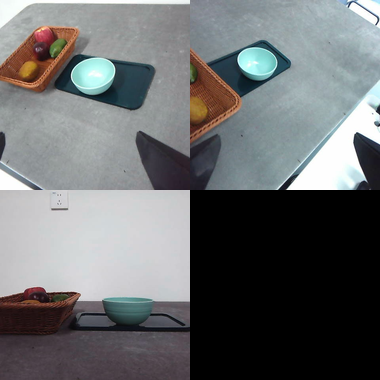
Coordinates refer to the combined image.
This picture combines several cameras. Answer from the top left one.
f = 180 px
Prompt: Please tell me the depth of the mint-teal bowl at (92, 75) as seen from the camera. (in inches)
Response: Around 21.0 in

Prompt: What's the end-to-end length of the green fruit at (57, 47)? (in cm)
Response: Around 7.4 cm

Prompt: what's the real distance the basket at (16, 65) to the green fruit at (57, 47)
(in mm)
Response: Around 163 mm

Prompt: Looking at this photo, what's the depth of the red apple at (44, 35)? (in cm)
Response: Around 63.9 cm

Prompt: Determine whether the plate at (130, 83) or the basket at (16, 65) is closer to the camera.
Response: The plate

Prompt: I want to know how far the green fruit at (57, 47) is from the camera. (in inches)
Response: Around 23.4 in

